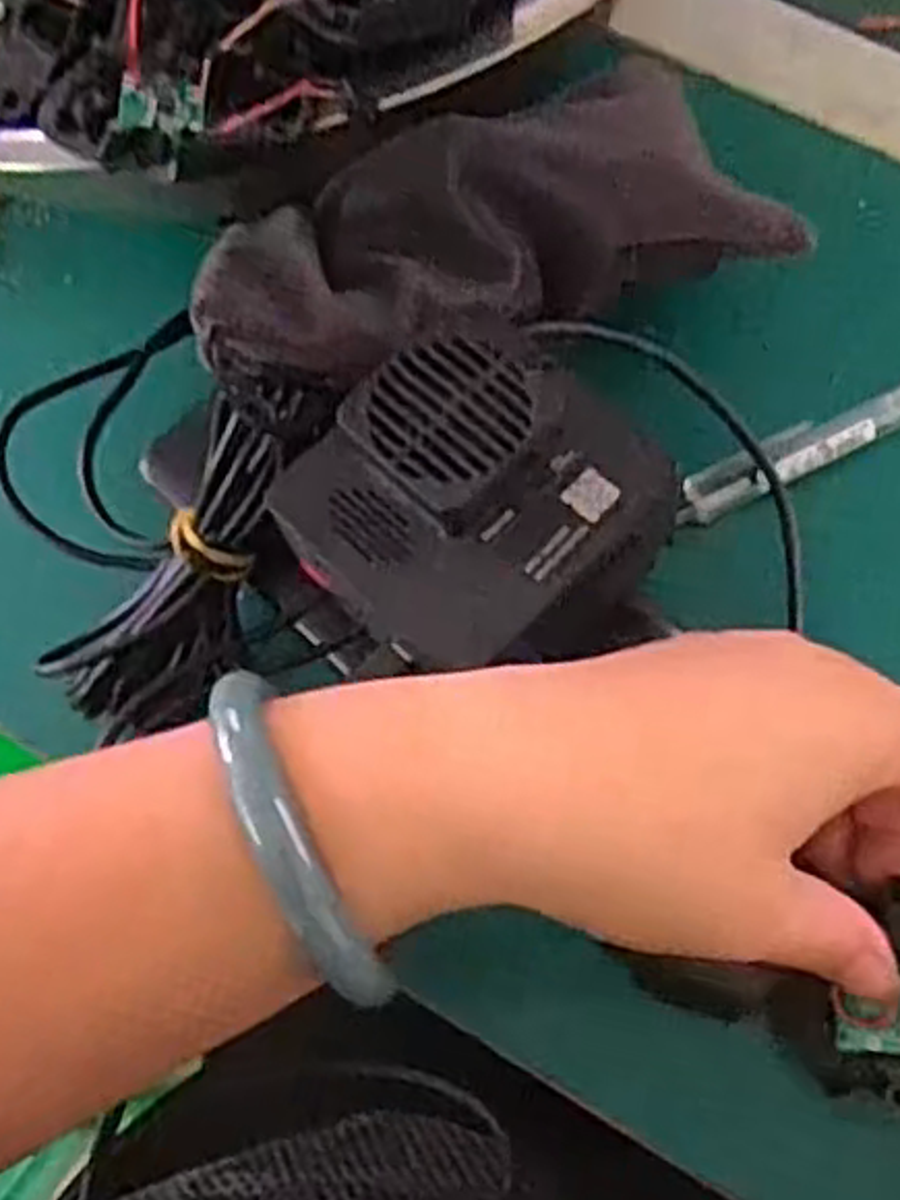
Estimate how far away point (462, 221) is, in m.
0.30
